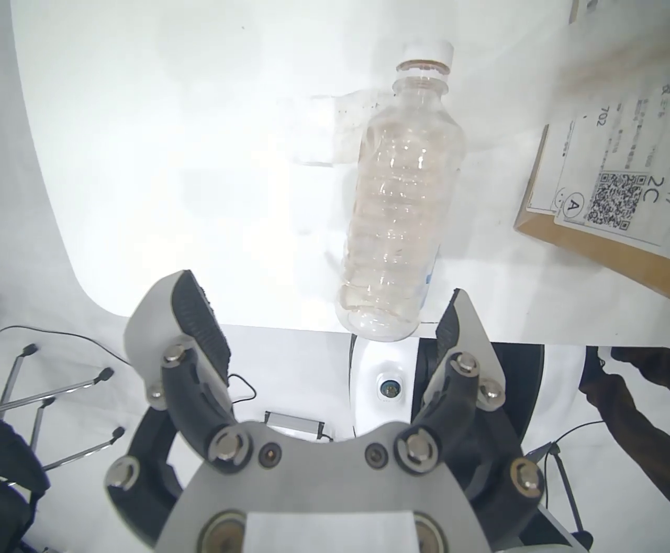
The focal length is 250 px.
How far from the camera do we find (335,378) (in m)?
1.07

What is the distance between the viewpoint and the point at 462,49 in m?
0.15

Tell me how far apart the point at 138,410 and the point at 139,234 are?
1501 mm

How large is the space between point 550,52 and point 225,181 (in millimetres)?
249

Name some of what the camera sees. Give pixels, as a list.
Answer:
- box (602, 252)
- white label (610, 175)

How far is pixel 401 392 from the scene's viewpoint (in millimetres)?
590

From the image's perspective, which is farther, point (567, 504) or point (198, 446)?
point (567, 504)

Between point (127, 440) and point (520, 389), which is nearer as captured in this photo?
point (520, 389)

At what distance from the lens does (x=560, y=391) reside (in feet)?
2.00

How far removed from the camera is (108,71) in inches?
6.87

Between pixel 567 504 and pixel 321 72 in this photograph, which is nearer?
pixel 321 72

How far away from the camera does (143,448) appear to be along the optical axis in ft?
0.23

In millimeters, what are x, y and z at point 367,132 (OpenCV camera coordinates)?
(24, -86, 145)

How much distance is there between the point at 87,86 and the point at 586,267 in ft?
1.45

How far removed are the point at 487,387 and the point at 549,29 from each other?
9.03 inches

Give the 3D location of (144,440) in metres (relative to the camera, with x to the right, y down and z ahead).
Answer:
(-0.055, 0.049, 0.071)

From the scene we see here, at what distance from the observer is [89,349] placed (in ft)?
3.73

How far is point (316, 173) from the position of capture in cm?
19.3
